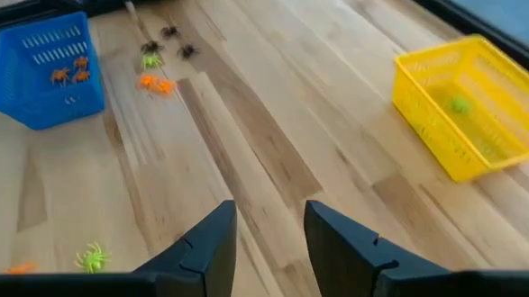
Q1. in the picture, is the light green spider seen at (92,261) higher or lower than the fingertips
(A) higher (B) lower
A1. B

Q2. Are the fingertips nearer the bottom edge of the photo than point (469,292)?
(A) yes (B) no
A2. B

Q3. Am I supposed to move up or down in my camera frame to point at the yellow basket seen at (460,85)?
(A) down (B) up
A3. B

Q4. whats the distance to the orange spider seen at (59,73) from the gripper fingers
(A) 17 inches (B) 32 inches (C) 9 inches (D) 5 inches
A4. A

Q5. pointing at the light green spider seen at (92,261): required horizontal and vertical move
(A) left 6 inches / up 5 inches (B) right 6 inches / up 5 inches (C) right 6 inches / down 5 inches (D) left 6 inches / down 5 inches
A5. D

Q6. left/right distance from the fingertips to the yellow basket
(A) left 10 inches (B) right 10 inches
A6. B

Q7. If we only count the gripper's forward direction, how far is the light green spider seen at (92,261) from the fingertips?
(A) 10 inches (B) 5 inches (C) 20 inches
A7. B

